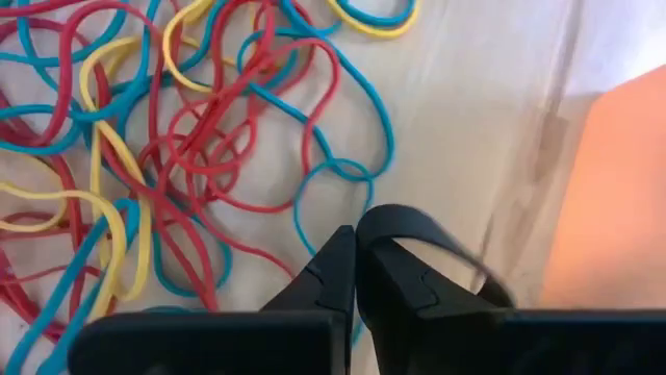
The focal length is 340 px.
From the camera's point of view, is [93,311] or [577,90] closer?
[93,311]

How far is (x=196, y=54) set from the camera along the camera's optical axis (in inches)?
4.76

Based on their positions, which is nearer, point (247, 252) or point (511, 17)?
point (247, 252)

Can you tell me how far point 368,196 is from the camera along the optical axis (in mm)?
132

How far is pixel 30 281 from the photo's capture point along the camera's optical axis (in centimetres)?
11.3

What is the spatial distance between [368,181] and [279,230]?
39 millimetres

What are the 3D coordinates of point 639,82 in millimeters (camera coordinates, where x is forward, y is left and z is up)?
(153, -140, 47)

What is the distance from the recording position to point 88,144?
114mm

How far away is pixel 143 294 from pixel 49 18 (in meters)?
0.100

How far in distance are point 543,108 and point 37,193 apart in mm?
192

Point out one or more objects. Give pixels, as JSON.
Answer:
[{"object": "black rubber band", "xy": [437, 234]}]

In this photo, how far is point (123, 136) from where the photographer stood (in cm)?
11.7

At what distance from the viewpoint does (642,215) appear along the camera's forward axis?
15.2 cm

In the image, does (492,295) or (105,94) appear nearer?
(105,94)

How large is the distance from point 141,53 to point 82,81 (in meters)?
0.021

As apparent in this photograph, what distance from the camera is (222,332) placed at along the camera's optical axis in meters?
0.034

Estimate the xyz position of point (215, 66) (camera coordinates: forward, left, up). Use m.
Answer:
(0.121, 0.041, 0.043)

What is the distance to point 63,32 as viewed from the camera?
0.332 feet
